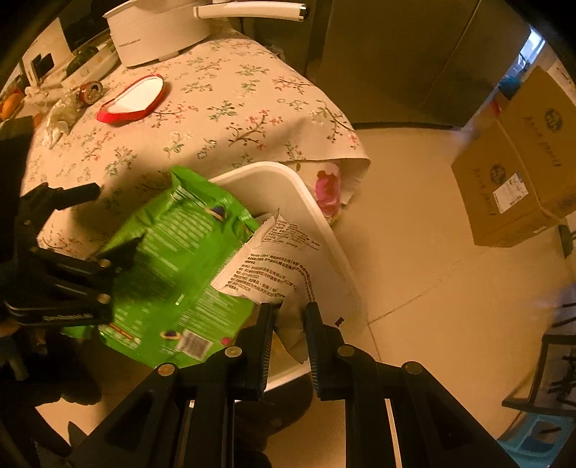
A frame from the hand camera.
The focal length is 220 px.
Query: depth from camera for the spot at pixel x=239, y=183
A) 0.070 m
B) 0.132 m
C) 0.248 m
Result: C
Query: Roughly how far is the spot at pixel x=470, y=255 from the spot at pixel x=239, y=183 in the actual scene?
A) 0.705 m
B) 1.394 m
Result: A
Query: Can you tell how far the spot at pixel x=470, y=255 is from the camera?
A) 0.298 m
B) 0.535 m
C) 1.721 m
D) 0.959 m
Result: B
Query: I want to know how far the spot at pixel x=447, y=404 is from the camera.
A) 0.091 m
B) 0.043 m
Result: B
Query: Depth of the spot at pixel x=399, y=308 from the viewer?
A) 1.599 m
B) 0.476 m
C) 0.872 m
D) 0.260 m
Result: B
Query: What's the depth of the spot at pixel x=406, y=100 in this frame?
A) 0.497 m
B) 0.150 m
C) 0.906 m
D) 0.273 m
Result: A
